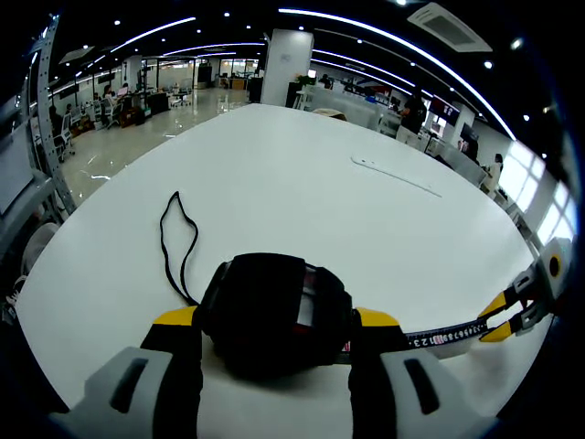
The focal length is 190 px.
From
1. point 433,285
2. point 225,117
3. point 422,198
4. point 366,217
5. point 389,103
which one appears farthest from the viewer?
point 389,103

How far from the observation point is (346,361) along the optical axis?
4.68 inches

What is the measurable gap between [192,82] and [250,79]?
179.5 centimetres

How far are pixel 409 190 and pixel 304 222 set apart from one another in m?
0.311

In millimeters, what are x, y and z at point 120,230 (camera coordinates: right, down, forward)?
(-198, 8, 173)

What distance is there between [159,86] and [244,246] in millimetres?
5912

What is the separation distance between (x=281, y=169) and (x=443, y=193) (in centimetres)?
51.2

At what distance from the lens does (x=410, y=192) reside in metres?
0.374

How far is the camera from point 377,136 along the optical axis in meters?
0.774

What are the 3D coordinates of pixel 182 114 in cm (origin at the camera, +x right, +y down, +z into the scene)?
(-224.3, -240.3, 338.1)

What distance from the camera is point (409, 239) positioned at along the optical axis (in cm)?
24.5

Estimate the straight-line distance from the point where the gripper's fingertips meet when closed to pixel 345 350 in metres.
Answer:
0.062

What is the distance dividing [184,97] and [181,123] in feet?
7.242

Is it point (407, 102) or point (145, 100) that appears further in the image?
point (145, 100)

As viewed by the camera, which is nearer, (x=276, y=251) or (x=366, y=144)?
(x=276, y=251)

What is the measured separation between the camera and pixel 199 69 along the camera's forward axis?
430.9cm

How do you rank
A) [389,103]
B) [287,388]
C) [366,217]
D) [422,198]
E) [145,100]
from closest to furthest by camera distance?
[287,388], [366,217], [422,198], [145,100], [389,103]

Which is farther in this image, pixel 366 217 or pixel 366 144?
pixel 366 144

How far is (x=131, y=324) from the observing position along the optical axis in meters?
0.107

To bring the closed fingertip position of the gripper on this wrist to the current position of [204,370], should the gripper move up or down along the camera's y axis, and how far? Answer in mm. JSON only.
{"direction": "down", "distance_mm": 48}

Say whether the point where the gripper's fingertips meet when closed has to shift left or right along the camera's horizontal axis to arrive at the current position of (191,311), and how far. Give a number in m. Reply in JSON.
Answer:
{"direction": "left", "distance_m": 0.053}

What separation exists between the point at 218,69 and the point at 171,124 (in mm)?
3545

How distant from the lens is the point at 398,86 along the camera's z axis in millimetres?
4132

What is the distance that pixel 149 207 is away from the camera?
0.688 ft

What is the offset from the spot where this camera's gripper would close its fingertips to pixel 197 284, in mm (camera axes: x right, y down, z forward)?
(-79, -4, 37)

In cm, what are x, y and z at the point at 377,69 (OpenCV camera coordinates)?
(291.4, -479.4, 404.6)

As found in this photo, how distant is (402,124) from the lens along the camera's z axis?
2.294 metres
